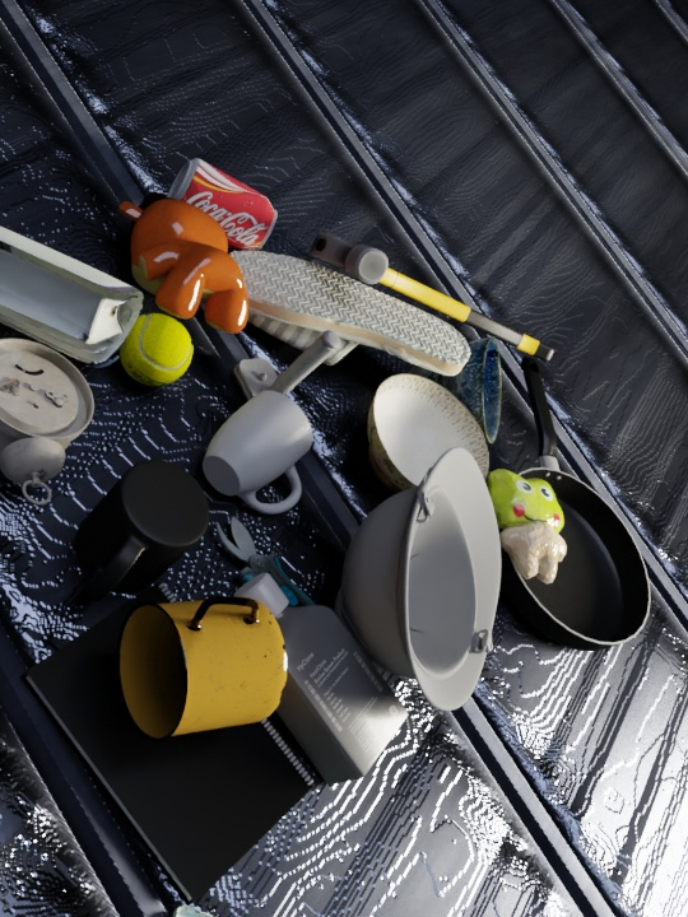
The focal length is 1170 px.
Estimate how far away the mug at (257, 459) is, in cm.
106.3
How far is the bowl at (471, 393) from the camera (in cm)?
126.3
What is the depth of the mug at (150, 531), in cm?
92.5
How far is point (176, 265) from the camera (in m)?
1.069
